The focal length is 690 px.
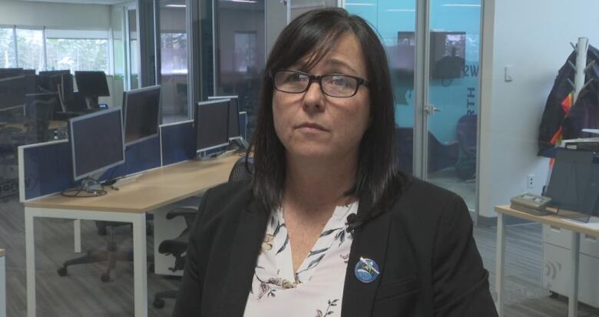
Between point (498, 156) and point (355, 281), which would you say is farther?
point (498, 156)

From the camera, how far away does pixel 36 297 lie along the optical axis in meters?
3.87

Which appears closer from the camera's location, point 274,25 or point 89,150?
point 89,150

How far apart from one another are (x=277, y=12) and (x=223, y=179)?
2.91 meters

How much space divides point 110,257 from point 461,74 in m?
2.79

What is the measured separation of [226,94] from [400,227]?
22.6 ft

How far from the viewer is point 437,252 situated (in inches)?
39.9

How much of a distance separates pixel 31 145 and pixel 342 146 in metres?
2.86

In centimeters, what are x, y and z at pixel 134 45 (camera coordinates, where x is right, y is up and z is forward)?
(-169, 115, 709)

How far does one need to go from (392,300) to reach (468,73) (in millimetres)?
4159

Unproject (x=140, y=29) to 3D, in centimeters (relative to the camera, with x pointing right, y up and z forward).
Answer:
(-175, 141, 759)

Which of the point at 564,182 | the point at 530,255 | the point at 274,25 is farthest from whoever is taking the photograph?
the point at 274,25

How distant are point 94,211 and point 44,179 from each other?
0.38m

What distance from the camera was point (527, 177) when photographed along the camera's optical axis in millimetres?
4188

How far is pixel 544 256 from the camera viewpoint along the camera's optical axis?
153 inches

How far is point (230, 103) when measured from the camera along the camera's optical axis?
16.8 feet

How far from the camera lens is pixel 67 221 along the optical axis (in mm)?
4477

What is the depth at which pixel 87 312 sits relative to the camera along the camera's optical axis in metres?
3.99

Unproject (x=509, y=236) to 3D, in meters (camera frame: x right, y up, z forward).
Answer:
(1.14, -0.42, 3.77)

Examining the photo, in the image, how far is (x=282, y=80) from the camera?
1.06 metres

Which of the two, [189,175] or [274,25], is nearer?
[189,175]

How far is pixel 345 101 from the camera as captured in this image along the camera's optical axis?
103 centimetres

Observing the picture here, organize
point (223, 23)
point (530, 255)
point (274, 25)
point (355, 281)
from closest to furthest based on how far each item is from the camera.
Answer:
point (355, 281)
point (530, 255)
point (274, 25)
point (223, 23)
